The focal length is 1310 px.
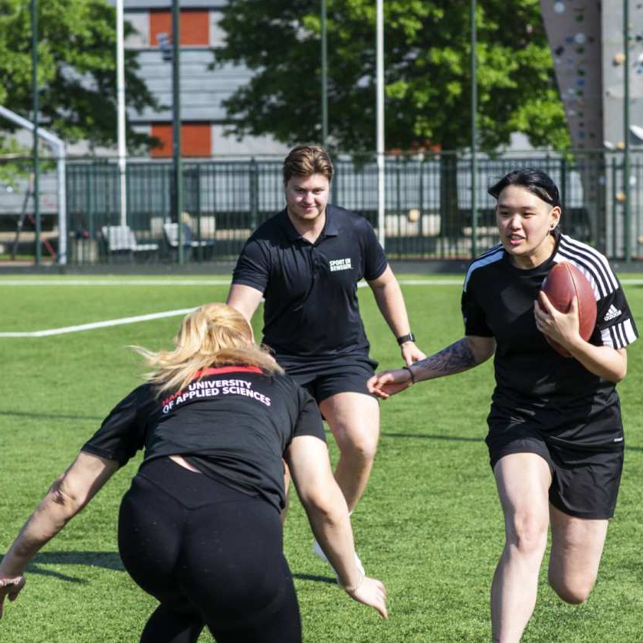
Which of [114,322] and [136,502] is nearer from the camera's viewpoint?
[136,502]

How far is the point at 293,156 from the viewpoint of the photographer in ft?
20.0

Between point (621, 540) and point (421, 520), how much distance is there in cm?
110

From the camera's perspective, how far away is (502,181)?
15.2 ft

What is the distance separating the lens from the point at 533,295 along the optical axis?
4.71 metres

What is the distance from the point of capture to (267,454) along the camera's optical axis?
11.7 ft

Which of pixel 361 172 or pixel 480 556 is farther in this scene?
pixel 361 172

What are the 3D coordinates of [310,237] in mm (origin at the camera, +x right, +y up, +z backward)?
(-52, 407, -6360)

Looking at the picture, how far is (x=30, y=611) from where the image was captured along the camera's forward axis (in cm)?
569

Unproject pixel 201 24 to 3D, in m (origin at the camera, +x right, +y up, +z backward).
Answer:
(-5.12, 12.73, -56.48)

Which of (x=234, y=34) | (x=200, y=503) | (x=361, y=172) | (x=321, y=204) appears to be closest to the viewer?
(x=200, y=503)

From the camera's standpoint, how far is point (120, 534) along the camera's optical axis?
3467mm

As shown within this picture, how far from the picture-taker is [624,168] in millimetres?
29425

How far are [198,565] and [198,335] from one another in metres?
0.70

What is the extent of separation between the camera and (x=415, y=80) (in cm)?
3835

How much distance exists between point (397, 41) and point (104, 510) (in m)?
33.2

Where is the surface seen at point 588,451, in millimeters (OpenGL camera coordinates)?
(952, -461, -4669)

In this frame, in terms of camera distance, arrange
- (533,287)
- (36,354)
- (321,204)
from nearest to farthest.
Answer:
(533,287) < (321,204) < (36,354)

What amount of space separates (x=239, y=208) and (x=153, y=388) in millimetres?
29673

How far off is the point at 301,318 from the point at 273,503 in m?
2.80

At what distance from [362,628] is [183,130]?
51.9m

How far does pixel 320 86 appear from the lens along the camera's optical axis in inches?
1522

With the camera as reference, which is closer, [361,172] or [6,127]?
[361,172]
